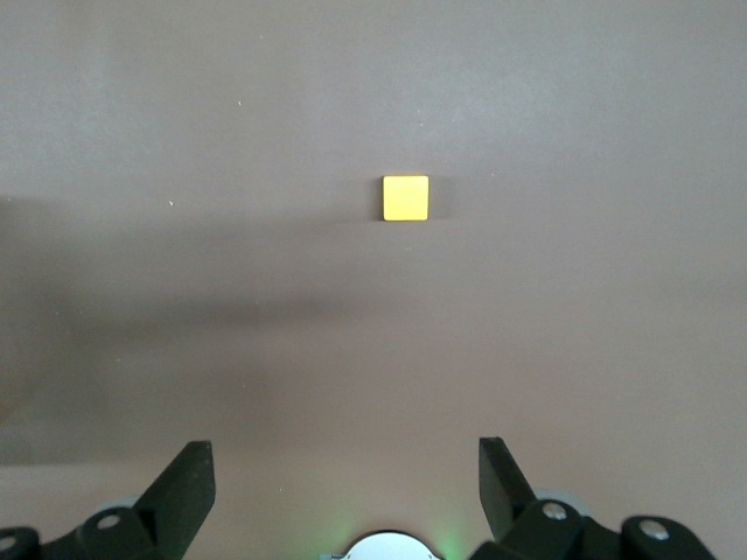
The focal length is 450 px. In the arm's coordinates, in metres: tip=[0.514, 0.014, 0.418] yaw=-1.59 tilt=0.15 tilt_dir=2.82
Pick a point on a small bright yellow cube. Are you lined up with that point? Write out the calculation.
Small bright yellow cube: pixel (405, 191)
Going straight down, the gripper lands at: (379, 243)
Error right in the image ≈ 0.032 m
Error up in the image ≈ 0.067 m
Image right, in the arm's axes = (cos(yaw), sin(yaw)) = (cos(-1.59), sin(-1.59)) = (-0.019, -1.000)
Image up, in the arm's axes = (-sin(yaw), cos(yaw)) = (1.000, -0.019)
Move = error right × image right + error up × image up = 0.032 × (-0.019, -1.000) + 0.067 × (1.000, -0.019) = (0.066, -0.033) m
Target = tip + move = (0.514, 0.014) + (0.066, -0.033) = (0.580, -0.019) m
Distance to move = √(0.066² + (-0.033)²) = 0.074 m
Lined up (within 0.02 m)? 0.074 ≥ 0.02, so no
